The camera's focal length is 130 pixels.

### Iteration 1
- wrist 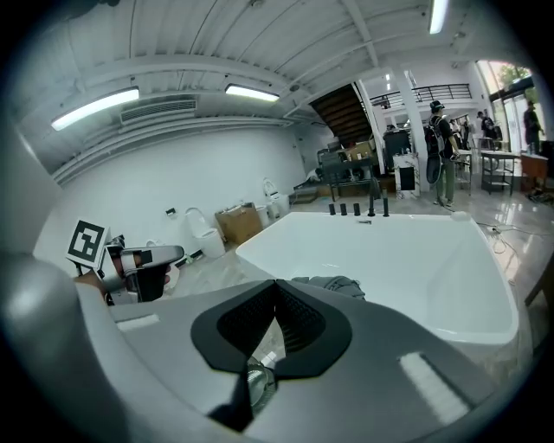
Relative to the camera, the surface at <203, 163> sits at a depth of 2.4 m.
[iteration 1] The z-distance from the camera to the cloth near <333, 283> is 0.4 m.
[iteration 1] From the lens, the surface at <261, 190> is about 3.4 m away.

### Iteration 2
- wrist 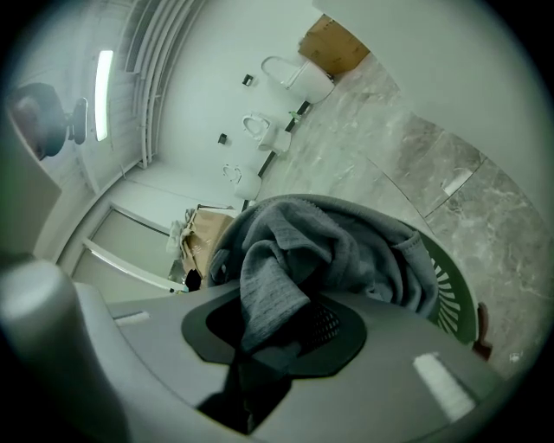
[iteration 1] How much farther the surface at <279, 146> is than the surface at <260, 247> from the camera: 2.8 m.
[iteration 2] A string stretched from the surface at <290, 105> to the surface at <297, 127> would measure 0.4 m.
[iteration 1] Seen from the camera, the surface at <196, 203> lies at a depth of 2.4 m.
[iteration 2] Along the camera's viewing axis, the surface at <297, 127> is 1.7 m out.
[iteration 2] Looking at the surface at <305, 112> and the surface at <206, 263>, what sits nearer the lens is the surface at <206, 263>.
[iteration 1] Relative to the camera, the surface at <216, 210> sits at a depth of 2.6 m.
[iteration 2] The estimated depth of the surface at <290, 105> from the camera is 1.7 m.
